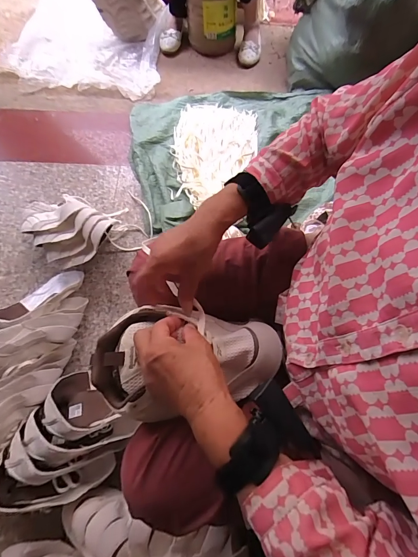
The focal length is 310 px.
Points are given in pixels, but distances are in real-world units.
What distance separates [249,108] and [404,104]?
40.55 inches

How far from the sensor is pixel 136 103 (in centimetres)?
111.5

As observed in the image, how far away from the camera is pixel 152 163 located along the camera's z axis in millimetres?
991

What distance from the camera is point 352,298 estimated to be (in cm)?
26.6

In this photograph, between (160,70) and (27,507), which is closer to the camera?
(27,507)

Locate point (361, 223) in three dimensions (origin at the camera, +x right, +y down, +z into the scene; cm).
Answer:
(14.0, -5.2, 26.9)

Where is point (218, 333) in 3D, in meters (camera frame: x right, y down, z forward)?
(0.016, 0.067, 0.429)

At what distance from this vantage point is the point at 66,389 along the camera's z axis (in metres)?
0.792

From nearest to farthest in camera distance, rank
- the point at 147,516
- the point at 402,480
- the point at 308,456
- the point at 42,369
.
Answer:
1. the point at 402,480
2. the point at 308,456
3. the point at 147,516
4. the point at 42,369

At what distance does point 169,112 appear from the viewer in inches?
42.58

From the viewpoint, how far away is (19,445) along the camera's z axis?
0.710 metres

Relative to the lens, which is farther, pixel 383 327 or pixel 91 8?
pixel 91 8

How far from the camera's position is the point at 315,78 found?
1.077 m

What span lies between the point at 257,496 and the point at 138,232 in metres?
0.782

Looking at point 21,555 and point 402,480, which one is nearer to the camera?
point 402,480

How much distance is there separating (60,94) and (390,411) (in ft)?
4.646

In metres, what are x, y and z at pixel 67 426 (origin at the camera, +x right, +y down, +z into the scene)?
(-0.278, 0.285, 0.706)

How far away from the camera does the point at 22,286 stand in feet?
3.026

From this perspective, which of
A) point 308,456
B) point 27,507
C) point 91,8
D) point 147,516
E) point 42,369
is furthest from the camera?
point 91,8

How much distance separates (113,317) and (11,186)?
0.553 m

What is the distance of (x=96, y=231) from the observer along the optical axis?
0.755 meters

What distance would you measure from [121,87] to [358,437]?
1.312 meters

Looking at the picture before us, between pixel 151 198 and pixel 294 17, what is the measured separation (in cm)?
132.5
